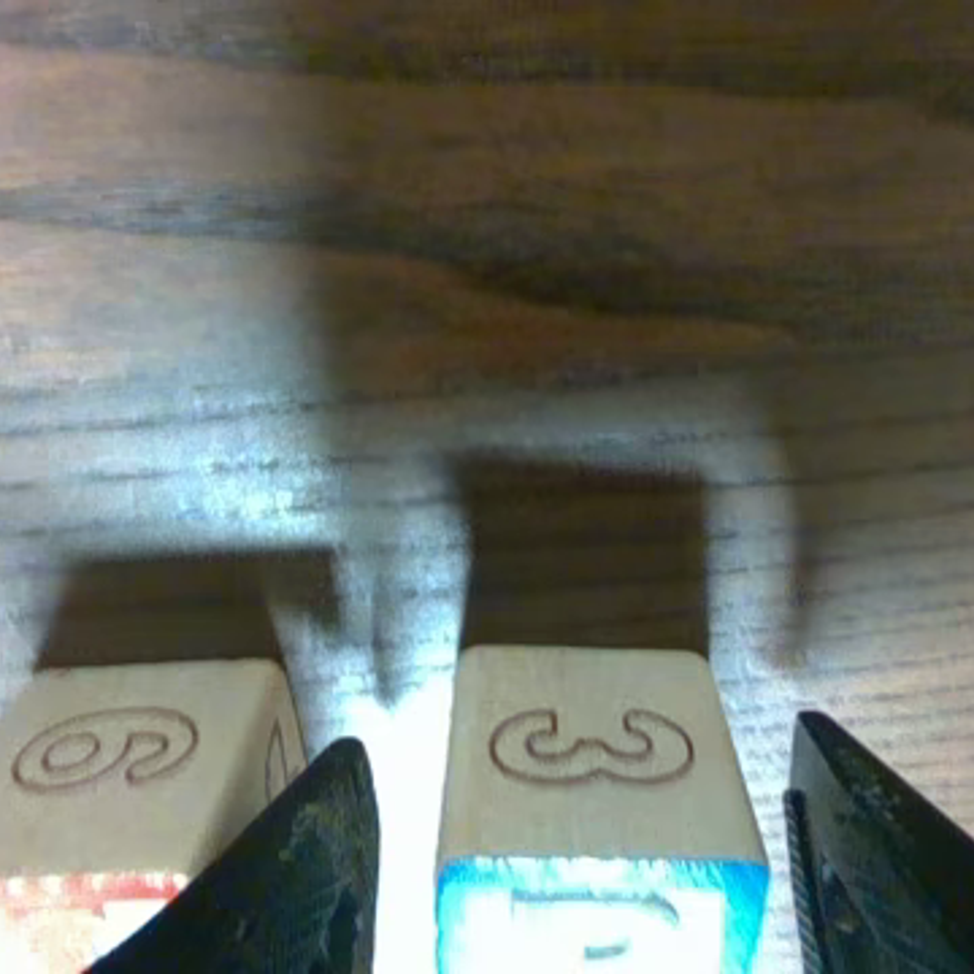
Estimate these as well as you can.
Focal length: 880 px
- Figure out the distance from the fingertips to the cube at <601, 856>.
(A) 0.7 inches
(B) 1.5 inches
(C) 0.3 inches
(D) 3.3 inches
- A
